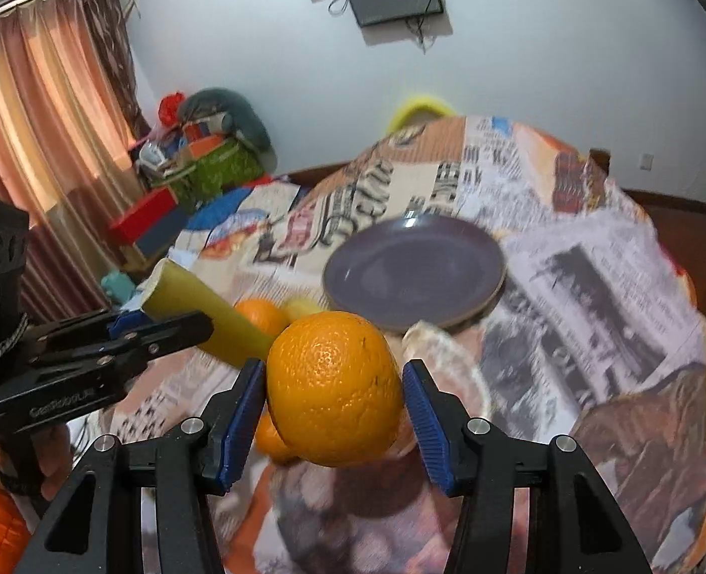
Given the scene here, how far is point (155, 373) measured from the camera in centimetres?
31.2

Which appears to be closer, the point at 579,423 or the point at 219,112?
the point at 579,423

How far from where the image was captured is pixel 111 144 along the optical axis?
51.14 inches

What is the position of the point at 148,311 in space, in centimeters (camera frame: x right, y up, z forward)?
(-11.8, -1.4, 15.2)

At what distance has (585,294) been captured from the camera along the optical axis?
0.803ft

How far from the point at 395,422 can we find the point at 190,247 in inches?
40.80

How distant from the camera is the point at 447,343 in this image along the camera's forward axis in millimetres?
223

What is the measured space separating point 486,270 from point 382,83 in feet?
4.501

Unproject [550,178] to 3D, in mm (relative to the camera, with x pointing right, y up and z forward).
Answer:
(342, 186, 433)

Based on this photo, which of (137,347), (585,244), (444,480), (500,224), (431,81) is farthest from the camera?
(431,81)

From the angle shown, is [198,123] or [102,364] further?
[198,123]

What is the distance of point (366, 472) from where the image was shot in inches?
7.04

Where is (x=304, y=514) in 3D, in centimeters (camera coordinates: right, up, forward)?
(-2.9, -14.8, 16.2)

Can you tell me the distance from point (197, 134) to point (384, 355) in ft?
5.913

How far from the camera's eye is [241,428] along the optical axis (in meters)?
0.079

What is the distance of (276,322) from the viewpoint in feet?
0.885

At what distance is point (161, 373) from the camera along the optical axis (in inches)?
12.15

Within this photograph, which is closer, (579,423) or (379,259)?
(579,423)

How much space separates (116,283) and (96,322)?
5.391 ft

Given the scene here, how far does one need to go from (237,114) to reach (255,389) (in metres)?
1.767

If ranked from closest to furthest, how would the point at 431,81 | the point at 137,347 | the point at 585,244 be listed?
the point at 137,347 < the point at 585,244 < the point at 431,81

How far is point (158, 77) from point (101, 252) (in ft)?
4.129

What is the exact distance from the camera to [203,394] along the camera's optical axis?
261mm
